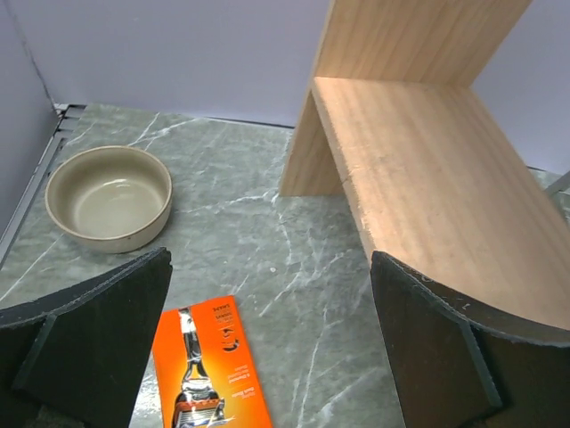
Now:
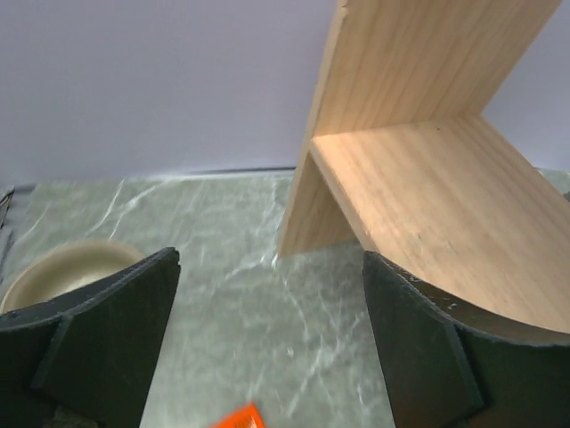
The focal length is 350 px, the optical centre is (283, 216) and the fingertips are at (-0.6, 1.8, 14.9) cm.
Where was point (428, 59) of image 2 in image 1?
[418, 22]
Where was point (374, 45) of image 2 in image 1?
[369, 0]
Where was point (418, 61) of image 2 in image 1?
[408, 22]
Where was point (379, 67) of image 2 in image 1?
[374, 21]
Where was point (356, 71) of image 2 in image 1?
[353, 21]
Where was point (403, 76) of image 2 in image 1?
[395, 34]
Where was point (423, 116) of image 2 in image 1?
[414, 77]
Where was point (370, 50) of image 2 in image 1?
[366, 4]
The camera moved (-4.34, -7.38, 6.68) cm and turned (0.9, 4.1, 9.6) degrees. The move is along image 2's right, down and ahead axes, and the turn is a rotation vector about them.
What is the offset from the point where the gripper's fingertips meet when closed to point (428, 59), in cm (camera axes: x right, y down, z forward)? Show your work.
In image 1: (418, 22)
Lens distortion: small
Corrected for the turn = (418, 22) rotated by (-0.9, -4.1, -9.6) degrees = (357, 16)
Shift in x = 357 - 428 = -71 px
Pixels from centre = 357 - 283 = 74 px
Depth = (focal length * move right - pixels from centre * move ahead) / shift = (350 * (-4.34) - 74 * 6.68) / (-71) = (-1519 - 494.32) / (-71) = -2013.32 / (-71) = 28.4 cm
Right of the camera ≈ 11.9 cm
Down from the camera ≈ -12.8 cm
Offset = (right, down, depth) - fingertips = (11.9, -12.8, 28.4) - (-0.6, 1.8, 14.9) = (12.5, -14.6, 13.5) cm
Between the fingers? no
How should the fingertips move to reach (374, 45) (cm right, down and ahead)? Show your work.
In image 1: (369, 0)
Lens distortion: small
Corrected for the turn = (369, 0) rotated by (-0.9, -4.1, -9.6) degrees = (307, 1)
Shift in x = 307 - 374 = -67 px
Pixels from centre = 307 - 283 = 24 px
Depth = (focal length * move right - pixels from centre * move ahead) / shift = (350 * (-4.34) - 24 * 6.68) / (-67) = (-1519 - 160.32) / (-67) = -1679.32 / (-67) = 25.1 cm
Right of the camera ≈ 6.6 cm
Down from the camera ≈ -12.4 cm
Offset = (right, down, depth) - fingertips = (6.6, -12.4, 25.1) - (-0.6, 1.8, 14.9) = (7.2, -14.2, 10.2) cm
Between the fingers? no
